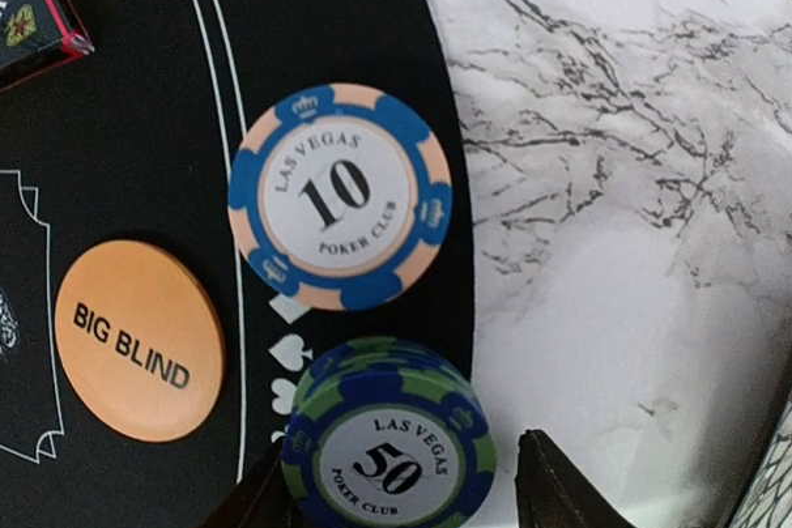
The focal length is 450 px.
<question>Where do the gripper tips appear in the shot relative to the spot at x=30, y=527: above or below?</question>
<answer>above</answer>
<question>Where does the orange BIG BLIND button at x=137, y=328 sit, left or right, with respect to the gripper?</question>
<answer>left</answer>
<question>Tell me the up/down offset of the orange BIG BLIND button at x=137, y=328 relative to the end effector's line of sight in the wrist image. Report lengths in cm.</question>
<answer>2.8 up</answer>
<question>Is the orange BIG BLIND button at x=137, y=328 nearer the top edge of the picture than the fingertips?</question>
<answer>yes</answer>
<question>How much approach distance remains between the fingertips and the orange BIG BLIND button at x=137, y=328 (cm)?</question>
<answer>0.9</answer>
